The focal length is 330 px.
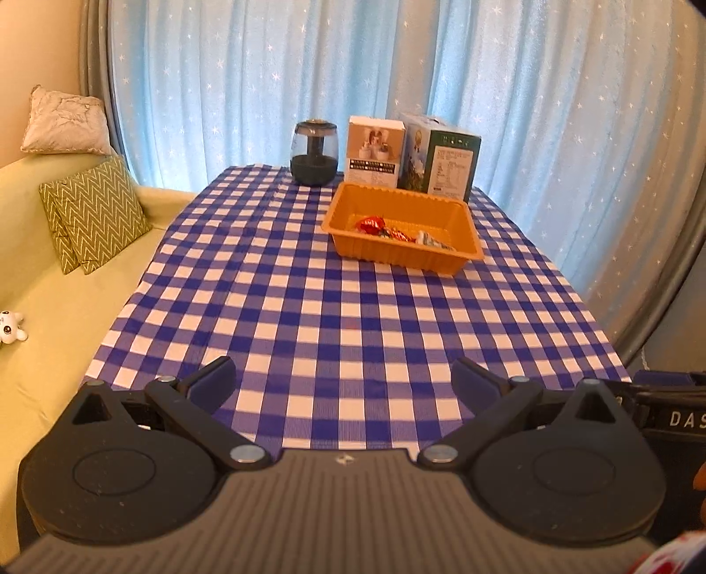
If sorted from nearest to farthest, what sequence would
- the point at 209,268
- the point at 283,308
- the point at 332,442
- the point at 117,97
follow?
the point at 332,442, the point at 283,308, the point at 209,268, the point at 117,97

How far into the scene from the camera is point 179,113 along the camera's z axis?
1.103m

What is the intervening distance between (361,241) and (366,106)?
69.7 centimetres

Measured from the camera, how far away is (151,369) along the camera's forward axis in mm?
342

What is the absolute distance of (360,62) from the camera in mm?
894

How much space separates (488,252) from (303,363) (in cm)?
45.1

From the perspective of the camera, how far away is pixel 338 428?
1.040 feet

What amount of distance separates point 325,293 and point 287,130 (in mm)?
789

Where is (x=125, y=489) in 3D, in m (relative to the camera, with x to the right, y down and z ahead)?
(-0.040, 0.039, 0.041)

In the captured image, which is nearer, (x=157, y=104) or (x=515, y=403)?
(x=515, y=403)

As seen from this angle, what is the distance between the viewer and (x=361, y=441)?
12.05 inches

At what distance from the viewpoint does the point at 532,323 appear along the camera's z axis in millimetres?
466

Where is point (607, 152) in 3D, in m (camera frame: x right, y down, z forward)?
(0.874, -0.419, 0.768)

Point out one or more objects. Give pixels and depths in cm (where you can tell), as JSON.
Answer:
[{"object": "orange tray", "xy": [399, 258], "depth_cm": 55.0}, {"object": "white box", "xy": [374, 149], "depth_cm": 73.6}, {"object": "dark glass jar", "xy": [314, 152]}, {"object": "green box", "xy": [446, 157], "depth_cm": 66.4}, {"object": "table", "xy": [353, 318], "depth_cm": 45.5}, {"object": "yellow-green sofa", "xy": [53, 309]}]

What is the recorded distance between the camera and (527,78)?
2.518 feet

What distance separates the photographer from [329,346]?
40.9 centimetres

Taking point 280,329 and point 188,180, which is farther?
point 188,180

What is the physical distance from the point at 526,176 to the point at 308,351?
93.7 centimetres
